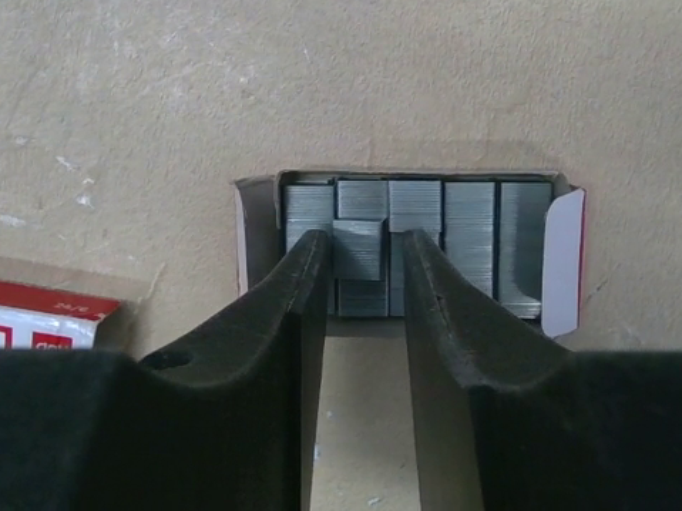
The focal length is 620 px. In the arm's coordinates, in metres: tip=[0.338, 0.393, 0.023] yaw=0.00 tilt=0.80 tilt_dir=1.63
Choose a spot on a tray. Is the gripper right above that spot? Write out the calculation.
Tray: at (254, 227)
Spot straight below the gripper: (365, 242)
Error right in the picture ≈ -0.026 m
Error up in the picture ≈ 0.004 m
Picture right, in the arm's axes = (cos(yaw), sin(yaw)) = (cos(0.00), sin(0.00)) = (1.000, 0.000)
Picture up, in the arm's axes = (-sin(yaw), cos(yaw)) = (0.000, 1.000)
Move = error right * picture right + error up * picture up = -0.026 * (1.000, 0.000) + 0.004 * (0.000, 1.000) = (-0.026, 0.004) m
Goal = tip + move = (0.338, 0.393) + (-0.026, 0.004) = (0.312, 0.397) m
Length of the move = sqrt((-0.026)^2 + 0.004^2) = 0.026 m
Lined up (within 0.02 m)? 0.026 >= 0.02, so no
